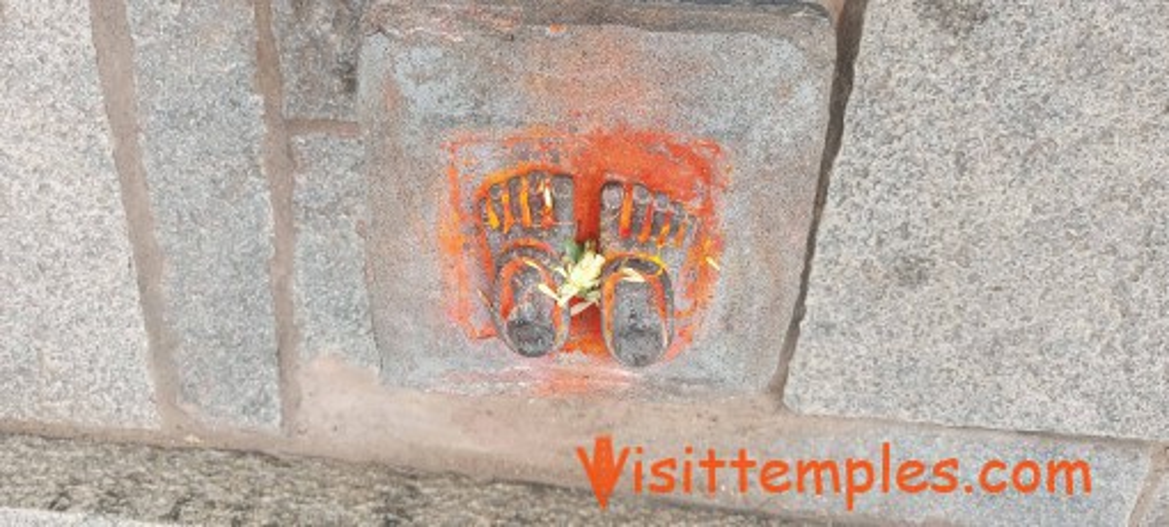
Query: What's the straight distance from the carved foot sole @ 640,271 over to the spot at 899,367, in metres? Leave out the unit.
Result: 0.37
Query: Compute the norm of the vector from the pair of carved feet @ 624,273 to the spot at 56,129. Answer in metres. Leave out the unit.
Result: 0.63
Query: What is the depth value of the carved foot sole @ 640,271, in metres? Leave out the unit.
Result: 1.71
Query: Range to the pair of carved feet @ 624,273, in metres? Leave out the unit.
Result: 1.71
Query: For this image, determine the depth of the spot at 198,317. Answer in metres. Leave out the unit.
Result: 1.98
